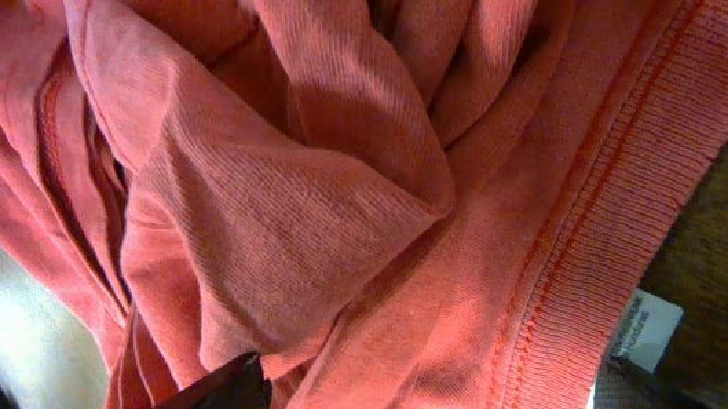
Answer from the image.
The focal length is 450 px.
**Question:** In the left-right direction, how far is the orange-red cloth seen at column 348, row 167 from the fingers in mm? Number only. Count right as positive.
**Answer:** -14

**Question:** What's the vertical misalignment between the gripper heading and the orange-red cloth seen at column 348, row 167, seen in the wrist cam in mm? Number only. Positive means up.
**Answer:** 46

